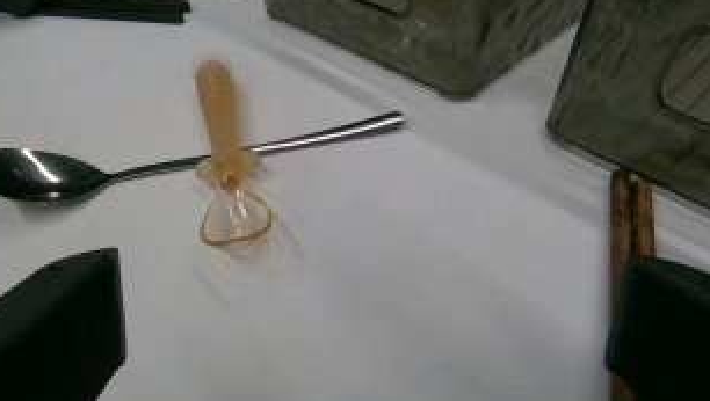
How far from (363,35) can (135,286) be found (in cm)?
16.8

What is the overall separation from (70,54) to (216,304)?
215 millimetres

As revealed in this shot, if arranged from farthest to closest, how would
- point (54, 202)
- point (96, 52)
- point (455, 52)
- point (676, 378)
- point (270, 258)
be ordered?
point (96, 52) → point (455, 52) → point (54, 202) → point (270, 258) → point (676, 378)

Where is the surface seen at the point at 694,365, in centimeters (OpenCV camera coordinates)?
(4.8, 2.4, 7.5)

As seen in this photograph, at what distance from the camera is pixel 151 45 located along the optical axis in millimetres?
297

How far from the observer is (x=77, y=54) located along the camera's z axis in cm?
29.4

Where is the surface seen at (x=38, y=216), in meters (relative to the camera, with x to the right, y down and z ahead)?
(-0.133, 0.007, 0.201)

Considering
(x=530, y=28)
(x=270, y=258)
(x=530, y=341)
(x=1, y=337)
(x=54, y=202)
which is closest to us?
(x=1, y=337)

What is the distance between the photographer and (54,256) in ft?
0.608

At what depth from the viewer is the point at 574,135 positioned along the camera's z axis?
0.214 metres

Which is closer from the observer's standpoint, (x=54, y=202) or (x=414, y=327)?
(x=414, y=327)

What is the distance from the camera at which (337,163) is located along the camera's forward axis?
0.718 ft

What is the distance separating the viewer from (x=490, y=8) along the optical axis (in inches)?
8.67

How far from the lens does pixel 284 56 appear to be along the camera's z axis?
28.1 centimetres

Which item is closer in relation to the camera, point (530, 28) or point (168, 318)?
point (168, 318)

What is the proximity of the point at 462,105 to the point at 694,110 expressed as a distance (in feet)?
0.321

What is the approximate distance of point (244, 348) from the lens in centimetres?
15.8

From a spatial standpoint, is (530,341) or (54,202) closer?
(530,341)

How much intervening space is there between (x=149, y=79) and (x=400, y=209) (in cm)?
16.4

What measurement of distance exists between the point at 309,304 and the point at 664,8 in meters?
0.147

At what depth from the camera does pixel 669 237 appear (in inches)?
7.36

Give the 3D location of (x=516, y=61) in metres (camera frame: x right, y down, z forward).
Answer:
(0.080, -0.069, 0.263)

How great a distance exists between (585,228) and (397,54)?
0.121 meters
